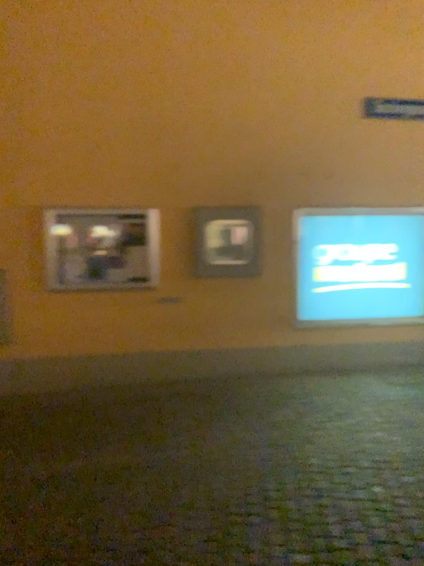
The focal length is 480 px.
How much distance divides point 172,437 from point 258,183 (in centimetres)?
263

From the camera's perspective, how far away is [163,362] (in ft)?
16.1

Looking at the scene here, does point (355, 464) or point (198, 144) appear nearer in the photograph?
point (355, 464)

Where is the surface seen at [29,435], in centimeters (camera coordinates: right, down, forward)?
(-143, 125, 375)

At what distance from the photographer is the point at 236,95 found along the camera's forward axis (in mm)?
4762

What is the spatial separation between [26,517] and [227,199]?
3.28 meters

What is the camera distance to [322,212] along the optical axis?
498cm

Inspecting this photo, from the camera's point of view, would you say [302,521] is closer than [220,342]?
Yes

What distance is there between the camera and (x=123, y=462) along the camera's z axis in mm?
3268

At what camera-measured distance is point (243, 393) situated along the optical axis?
449cm

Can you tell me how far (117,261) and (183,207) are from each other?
2.77ft

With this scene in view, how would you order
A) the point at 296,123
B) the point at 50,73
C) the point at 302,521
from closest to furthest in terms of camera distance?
the point at 302,521 → the point at 50,73 → the point at 296,123

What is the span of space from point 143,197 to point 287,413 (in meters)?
2.44

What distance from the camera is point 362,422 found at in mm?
3793

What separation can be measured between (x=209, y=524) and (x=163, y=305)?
2567mm

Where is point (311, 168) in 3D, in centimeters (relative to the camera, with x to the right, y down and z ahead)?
(104, -112, 493)

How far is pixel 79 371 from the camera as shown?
189 inches

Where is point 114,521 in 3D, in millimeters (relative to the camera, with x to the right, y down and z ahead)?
(-521, 1325, 2586)

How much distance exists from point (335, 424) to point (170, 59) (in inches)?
144

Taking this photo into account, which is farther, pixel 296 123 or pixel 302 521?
pixel 296 123

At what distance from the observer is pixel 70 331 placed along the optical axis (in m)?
4.74

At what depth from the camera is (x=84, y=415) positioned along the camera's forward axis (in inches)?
161

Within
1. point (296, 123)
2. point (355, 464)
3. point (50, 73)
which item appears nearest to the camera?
point (355, 464)
